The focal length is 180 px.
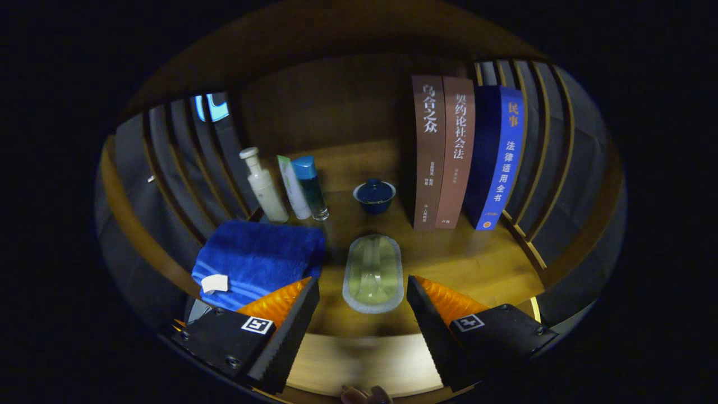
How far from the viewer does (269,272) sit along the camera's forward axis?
183 millimetres

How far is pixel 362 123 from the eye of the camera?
0.323 m

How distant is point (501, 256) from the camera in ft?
0.704

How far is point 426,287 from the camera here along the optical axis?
0.381 feet

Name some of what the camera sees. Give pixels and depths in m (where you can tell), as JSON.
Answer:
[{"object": "white pump bottle", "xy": [263, 184], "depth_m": 0.292}, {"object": "blue-capped clear bottle", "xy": [312, 187]}, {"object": "folded blue towel", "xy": [257, 261], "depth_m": 0.197}, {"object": "wooden countertop", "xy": [477, 264], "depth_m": 0.216}, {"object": "small dark blue lidded cup", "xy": [373, 197], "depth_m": 0.308}]

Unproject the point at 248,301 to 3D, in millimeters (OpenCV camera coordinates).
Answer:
(-137, 125, 161)

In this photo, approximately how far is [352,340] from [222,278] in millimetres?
182

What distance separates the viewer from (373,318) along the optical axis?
0.180m

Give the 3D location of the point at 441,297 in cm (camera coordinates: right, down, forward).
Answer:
(5.1, 6.5, 9.9)

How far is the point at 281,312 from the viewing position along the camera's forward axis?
83 millimetres

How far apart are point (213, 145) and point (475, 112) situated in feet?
1.452

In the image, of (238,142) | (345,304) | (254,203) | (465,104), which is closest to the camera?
(465,104)

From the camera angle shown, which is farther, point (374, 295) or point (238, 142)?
point (238, 142)

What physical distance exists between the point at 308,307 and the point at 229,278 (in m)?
0.155

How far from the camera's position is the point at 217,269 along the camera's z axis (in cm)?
17.5

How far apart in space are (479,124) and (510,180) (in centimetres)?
10.2

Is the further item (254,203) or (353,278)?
(254,203)

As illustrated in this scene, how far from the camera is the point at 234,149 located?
0.307 m
